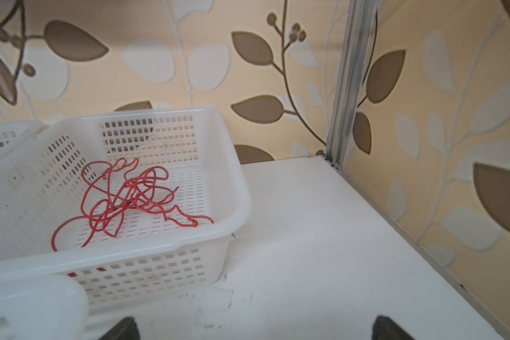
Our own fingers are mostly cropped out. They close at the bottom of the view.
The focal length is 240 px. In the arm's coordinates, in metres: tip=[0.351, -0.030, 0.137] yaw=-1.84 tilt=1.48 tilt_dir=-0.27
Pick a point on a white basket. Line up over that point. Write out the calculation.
White basket: at (165, 247)
Going straight down, the gripper lands: below the image
Error right in the image ≈ -0.059 m
Error up in the image ≈ 0.068 m
Image right, in the arm's axes = (cos(yaw), sin(yaw)) = (cos(-1.84), sin(-1.84)) = (-0.266, -0.964)
Image up, in the arm's axes = (-sin(yaw), cos(yaw)) = (0.964, -0.266)
Move = error right * image right + error up * image up = -0.059 * (-0.266, -0.964) + 0.068 * (0.964, -0.266) = (0.081, 0.039) m
New position = tip + move = (0.351, -0.030) + (0.081, 0.039) = (0.432, 0.009) m
Length of the move = sqrt(0.081^2 + 0.039^2) = 0.090 m
Lined up before the move (within 0.02 m)? 0.090 >= 0.02, so no
